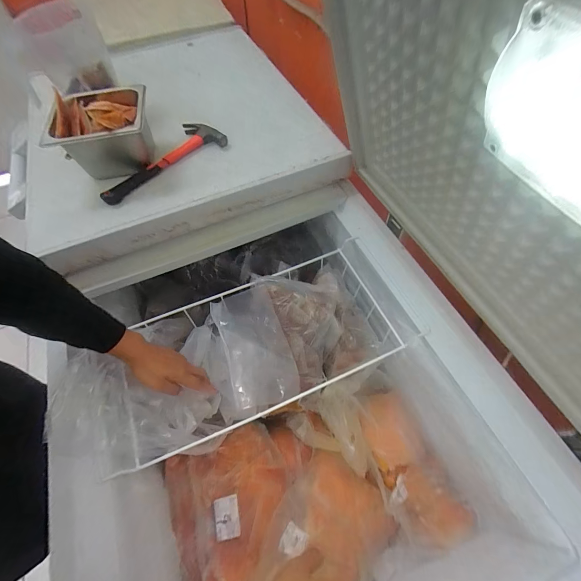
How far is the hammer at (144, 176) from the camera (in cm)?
60.7
